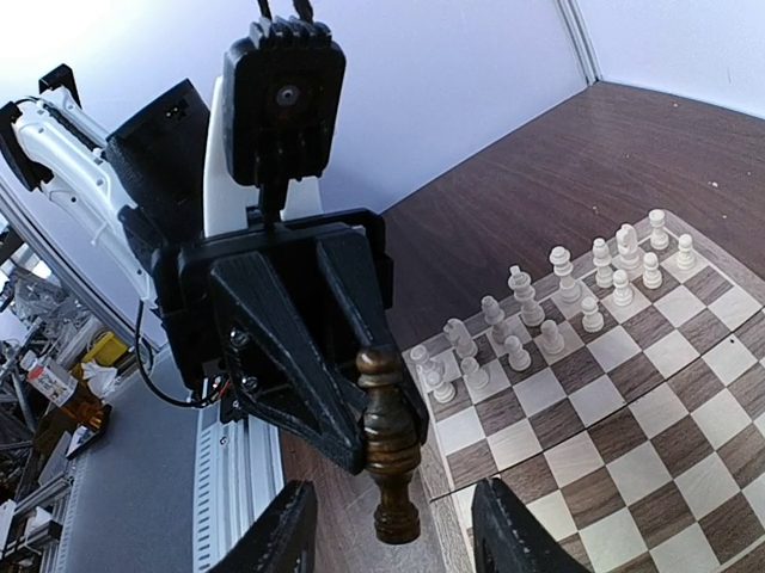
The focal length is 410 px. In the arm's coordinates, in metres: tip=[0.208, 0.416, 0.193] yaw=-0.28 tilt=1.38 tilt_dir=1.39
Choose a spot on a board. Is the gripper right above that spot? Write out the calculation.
Board: pixel (628, 441)
Going straight down, the gripper lands at: (410, 510)
Gap right in the image ≈ 0.077 m
Gap up in the image ≈ 0.064 m
Image right, in the arm's axes = (cos(yaw), sin(yaw)) = (cos(-0.28), sin(-0.28)) = (0.961, -0.276)
Image up, in the arm's axes = (-sin(yaw), cos(yaw)) = (0.276, 0.961)
Move = gap right × image right + gap up × image up = 0.077 × (0.961, -0.276) + 0.064 × (0.276, 0.961) = (0.092, 0.040) m
Target = tip + move = (0.208, 0.416) + (0.092, 0.040) = (0.300, 0.456) m
Length of the move = √(0.092² + 0.040²) = 0.100 m
Lined up (within 0.02 m)? 0.100 ≥ 0.02, so no
